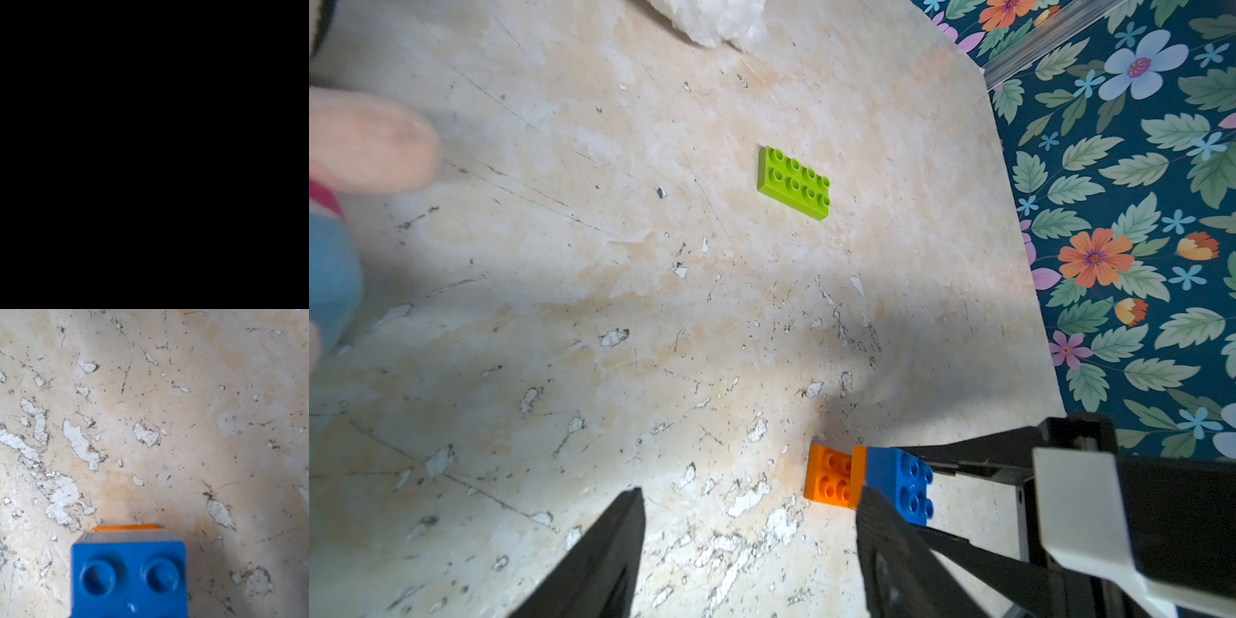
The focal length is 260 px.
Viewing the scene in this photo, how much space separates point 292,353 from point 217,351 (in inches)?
1.58

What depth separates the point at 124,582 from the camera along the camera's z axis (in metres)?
0.07

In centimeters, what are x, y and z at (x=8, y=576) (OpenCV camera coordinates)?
(-7.5, 5.4, 12.1)

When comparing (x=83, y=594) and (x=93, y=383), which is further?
(x=93, y=383)

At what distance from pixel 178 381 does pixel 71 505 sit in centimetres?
8.5

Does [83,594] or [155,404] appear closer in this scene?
[83,594]

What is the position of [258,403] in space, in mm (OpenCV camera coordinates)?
(54, -29, 151)

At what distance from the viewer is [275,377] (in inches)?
6.08

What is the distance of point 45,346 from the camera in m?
0.14

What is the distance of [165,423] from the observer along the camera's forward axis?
5.66 inches

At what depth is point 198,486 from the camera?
5.49 inches

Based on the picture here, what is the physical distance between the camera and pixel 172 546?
6.9 cm

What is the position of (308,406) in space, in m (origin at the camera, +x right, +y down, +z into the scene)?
(0.079, -0.027, 0.153)

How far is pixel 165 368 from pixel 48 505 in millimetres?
94

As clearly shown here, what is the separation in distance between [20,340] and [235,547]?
158 mm

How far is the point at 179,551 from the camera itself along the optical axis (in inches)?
2.73

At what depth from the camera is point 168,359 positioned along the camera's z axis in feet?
0.49

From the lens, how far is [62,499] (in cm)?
13.1

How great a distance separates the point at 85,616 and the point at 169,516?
0.254ft

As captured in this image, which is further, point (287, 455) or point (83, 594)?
point (287, 455)

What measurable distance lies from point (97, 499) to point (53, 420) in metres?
0.05
